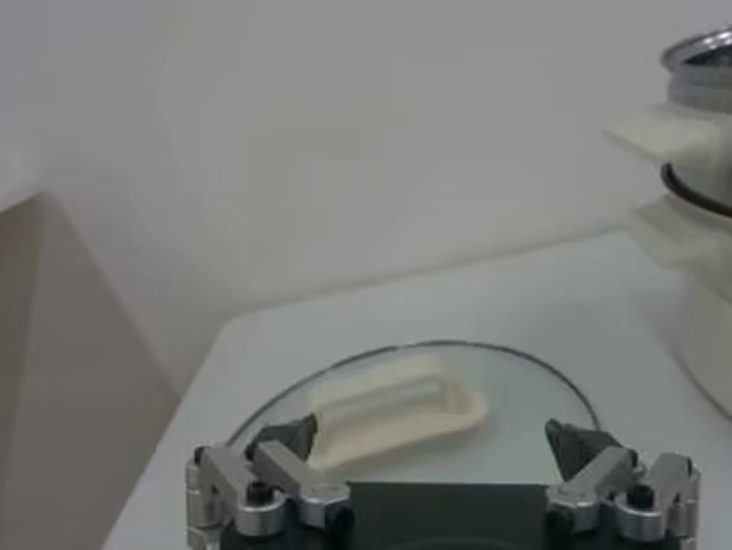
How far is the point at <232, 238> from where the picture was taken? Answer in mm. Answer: 678 mm
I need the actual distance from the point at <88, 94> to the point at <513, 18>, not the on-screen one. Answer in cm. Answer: 44.3 cm
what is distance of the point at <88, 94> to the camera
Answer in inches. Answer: 24.7 in
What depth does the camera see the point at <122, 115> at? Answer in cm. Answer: 63.3 cm
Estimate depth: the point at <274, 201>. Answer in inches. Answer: 25.9 in
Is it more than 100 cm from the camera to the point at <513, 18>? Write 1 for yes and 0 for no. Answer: 0
